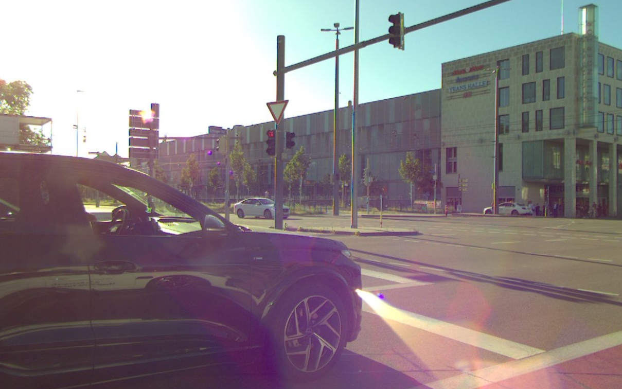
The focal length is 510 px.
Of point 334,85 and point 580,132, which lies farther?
point 580,132

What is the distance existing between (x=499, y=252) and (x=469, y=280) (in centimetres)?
457

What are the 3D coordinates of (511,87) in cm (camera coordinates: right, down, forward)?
(2563, -1333, 6871)

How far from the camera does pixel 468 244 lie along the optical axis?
14.4 metres

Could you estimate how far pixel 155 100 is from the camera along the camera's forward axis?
107ft

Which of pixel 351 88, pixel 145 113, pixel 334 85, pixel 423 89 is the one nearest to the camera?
pixel 351 88

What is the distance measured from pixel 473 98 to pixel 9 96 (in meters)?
61.4

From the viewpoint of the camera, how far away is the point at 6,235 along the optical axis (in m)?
2.72

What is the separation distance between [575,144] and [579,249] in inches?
2533

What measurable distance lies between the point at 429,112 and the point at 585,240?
62860 millimetres

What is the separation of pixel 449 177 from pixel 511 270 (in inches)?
2655

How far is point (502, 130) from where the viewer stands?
2737 inches

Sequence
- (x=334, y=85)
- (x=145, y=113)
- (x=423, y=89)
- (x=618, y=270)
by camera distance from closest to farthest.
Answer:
(x=618, y=270) < (x=145, y=113) < (x=334, y=85) < (x=423, y=89)

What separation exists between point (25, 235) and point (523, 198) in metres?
67.6

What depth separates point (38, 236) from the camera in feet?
9.27

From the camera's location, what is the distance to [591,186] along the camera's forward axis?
67223 millimetres

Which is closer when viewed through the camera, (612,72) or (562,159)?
(562,159)

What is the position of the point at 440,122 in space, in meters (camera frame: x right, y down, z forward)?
(18.56, -10.10, 76.33)

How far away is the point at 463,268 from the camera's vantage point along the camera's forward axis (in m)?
9.90

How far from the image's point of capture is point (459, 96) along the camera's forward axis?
243 ft

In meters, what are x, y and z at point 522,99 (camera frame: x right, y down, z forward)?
(26.62, -11.66, 67.67)

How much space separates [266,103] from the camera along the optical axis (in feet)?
53.7

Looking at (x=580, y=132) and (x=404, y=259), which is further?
(x=580, y=132)
